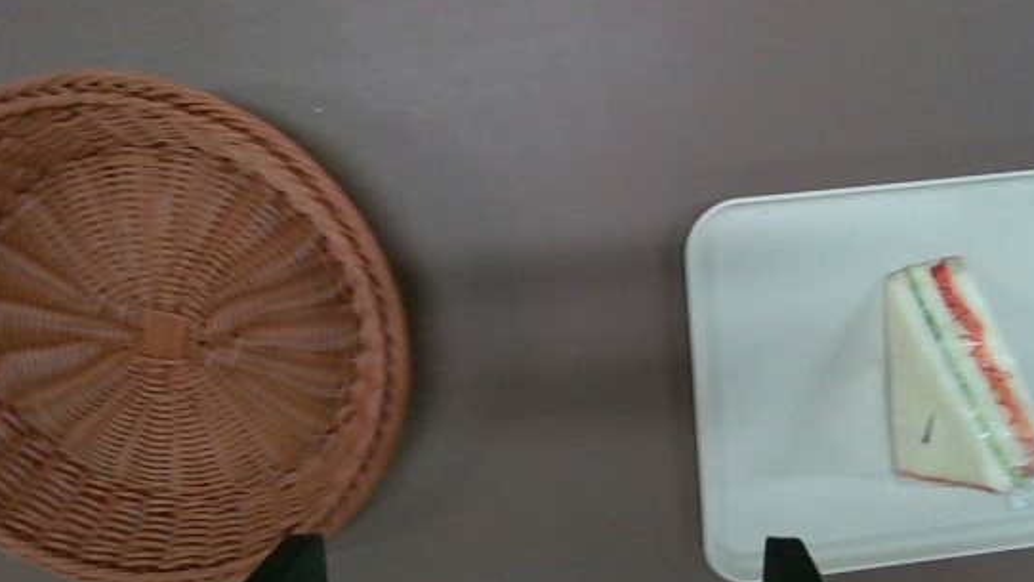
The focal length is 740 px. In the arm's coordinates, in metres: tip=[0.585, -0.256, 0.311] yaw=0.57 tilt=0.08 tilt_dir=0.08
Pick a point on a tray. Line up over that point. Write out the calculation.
Tray: at (792, 336)
Where the gripper would land: (549, 293)
Gap right in the image ≈ 0.155 m
Gap up in the image ≈ -0.032 m
Image right, in the arm's axes = (cos(yaw), sin(yaw)) = (cos(0.57), sin(0.57)) = (0.842, 0.540)
Image up, in the arm's axes = (-sin(yaw), cos(yaw)) = (-0.540, 0.842)
Move = gap right × image right + gap up × image up = 0.155 × (0.842, 0.540) + (-0.032) × (-0.540, 0.842) = (0.148, 0.057) m
Goal = tip + move = (0.585, -0.256) + (0.148, 0.057) = (0.733, -0.199) m
Length of the move = √(0.148² + 0.057²) = 0.159 m
Lined up before moving (within 0.02 m)? 0.159 ≥ 0.02, so no
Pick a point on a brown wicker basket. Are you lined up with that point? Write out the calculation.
Brown wicker basket: at (165, 327)
Where the gripper would land: (549, 293)
Gap right in the image ≈ -0.227 m
Gap up in the image ≈ -0.014 m
Image right, in the arm's axes = (cos(yaw), sin(yaw)) = (cos(0.57), sin(0.57)) = (0.842, 0.540)
Image up, in the arm's axes = (-sin(yaw), cos(yaw)) = (-0.540, 0.842)
Move = gap right × image right + gap up × image up = -0.227 × (0.842, 0.540) + (-0.014) × (-0.540, 0.842) = (-0.184, -0.134) m
Goal = tip + move = (0.585, -0.256) + (-0.184, -0.134) = (0.401, -0.390) m
Length of the move = √((-0.184)² + (-0.134)²) = 0.228 m
Lined up (within 0.02 m)? 0.228 ≥ 0.02, so no
